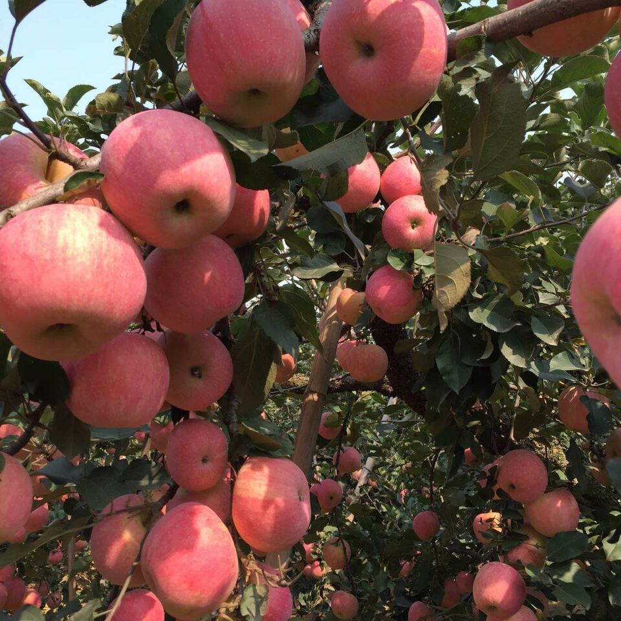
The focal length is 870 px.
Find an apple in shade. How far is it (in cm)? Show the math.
Pixel: (167, 178)
Edges: (122, 122), (211, 232)
Apparent span = √((211 - 122)² + (232 - 122)²) = 141 px
Physical span ≈ 8.4 cm
Distance = focal length · physical span / apparent span = 870 · 8.4 / 141 = 51.8 cm
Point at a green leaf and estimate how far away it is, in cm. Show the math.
Pixel: (497, 125)
Edges: (488, 179), (505, 65)
Apparent span = √((505 - 488)² + (179 - 65)²) = 115 px
Physical span ≈ 7.8 cm
Distance = focal length · physical span / apparent span = 870 · 7.8 / 115 = 59.0 cm
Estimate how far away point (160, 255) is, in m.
0.574
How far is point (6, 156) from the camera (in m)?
0.588
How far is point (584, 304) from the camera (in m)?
0.394
